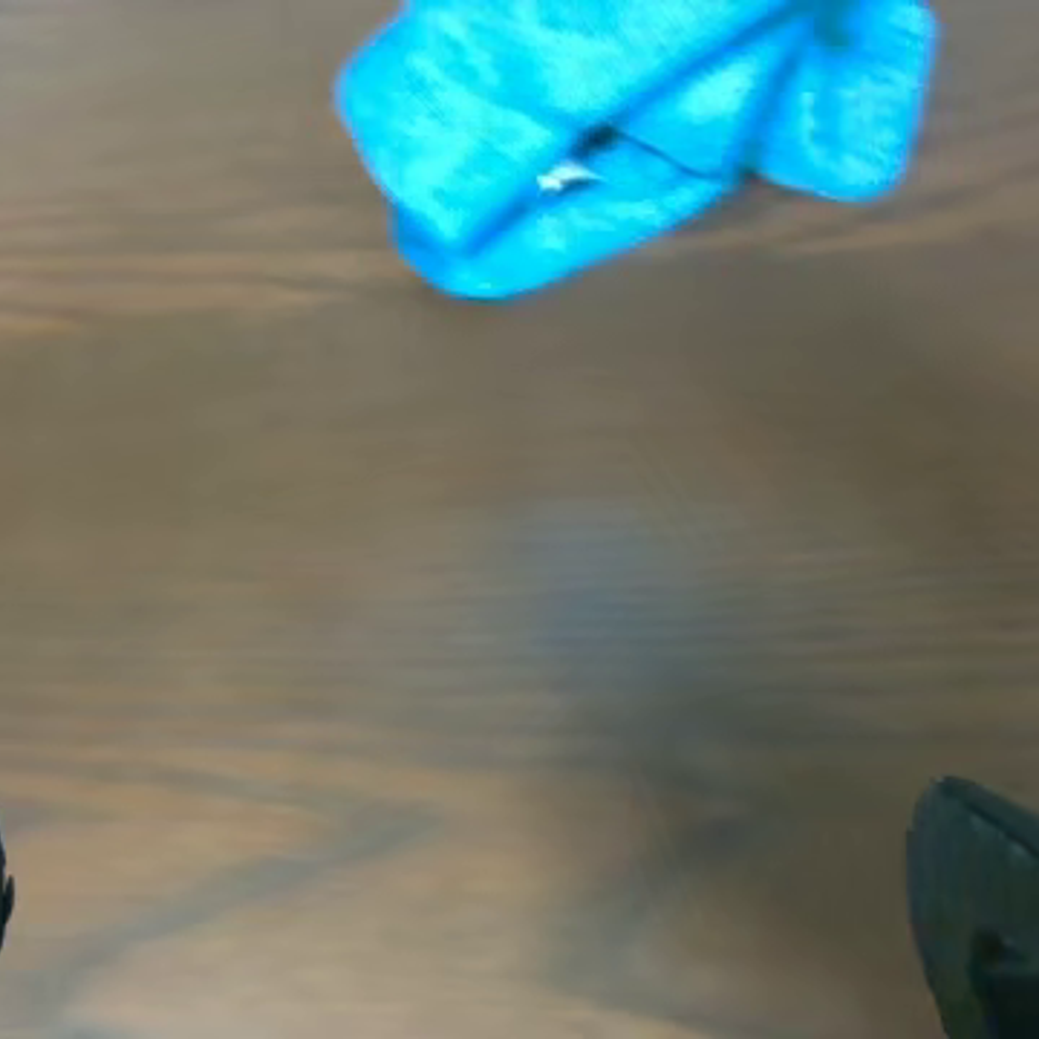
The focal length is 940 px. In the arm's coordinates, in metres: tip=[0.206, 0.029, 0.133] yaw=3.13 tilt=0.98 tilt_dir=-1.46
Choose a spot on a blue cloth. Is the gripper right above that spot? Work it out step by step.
Blue cloth: at (564, 119)
Where the gripper would land: (543, 979)
Gap right in the picture ≈ 0.022 m
Gap up in the picture ≈ 0.239 m
Picture right, in the arm's axes = (cos(yaw), sin(yaw)) = (cos(3.13), sin(3.13)) = (-1.000, 0.012)
Picture up, in the arm's axes = (-sin(yaw), cos(yaw)) = (-0.012, -1.000)
Move = gap right × picture right + gap up × picture up = 0.022 × (-1.000, 0.012) + 0.239 × (-0.012, -1.000) = (-0.025, -0.239) m
Target = tip + move = (0.206, 0.029) + (-0.025, -0.239) = (0.181, -0.210) m
Length of the move = √((-0.025)² + (-0.239)²) = 0.240 m
Lined up (within 0.02 m)? 0.240 ≥ 0.02, so no
